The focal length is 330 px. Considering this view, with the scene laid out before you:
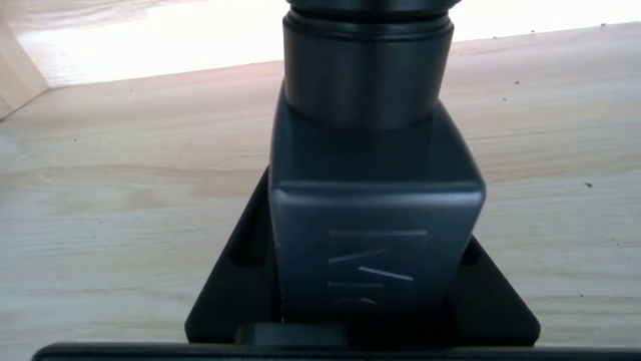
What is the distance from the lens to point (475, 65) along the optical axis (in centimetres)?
38.0

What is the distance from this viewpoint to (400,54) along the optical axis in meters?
0.06

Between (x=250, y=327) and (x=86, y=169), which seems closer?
(x=250, y=327)

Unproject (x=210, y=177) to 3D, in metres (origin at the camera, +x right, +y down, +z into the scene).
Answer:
(-0.090, -0.004, 0.273)

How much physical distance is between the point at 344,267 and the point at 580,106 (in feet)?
1.13

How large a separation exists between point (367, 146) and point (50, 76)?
611 millimetres

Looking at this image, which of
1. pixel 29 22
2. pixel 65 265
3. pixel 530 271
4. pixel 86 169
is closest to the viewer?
pixel 530 271

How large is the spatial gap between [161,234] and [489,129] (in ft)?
0.92

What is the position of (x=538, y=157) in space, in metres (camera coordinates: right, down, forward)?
(0.171, -0.019, 0.249)

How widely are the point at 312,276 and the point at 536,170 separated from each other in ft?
0.78

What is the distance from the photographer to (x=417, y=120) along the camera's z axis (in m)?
0.07

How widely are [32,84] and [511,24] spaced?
0.68 m

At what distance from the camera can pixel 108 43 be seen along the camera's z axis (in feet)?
1.47

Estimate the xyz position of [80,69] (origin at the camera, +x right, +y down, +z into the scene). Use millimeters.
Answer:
(-350, -167, 476)

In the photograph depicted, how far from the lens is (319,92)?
6.6 centimetres

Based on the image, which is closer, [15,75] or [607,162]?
[607,162]

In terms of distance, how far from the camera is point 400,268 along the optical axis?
0.07 metres

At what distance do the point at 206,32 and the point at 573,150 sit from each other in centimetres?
43.1

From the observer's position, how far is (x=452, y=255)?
65 millimetres

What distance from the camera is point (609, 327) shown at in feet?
0.51

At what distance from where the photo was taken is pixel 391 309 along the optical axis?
74 mm

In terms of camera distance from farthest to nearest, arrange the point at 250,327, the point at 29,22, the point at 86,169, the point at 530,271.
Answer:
the point at 29,22 → the point at 86,169 → the point at 530,271 → the point at 250,327

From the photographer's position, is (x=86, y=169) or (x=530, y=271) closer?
(x=530, y=271)
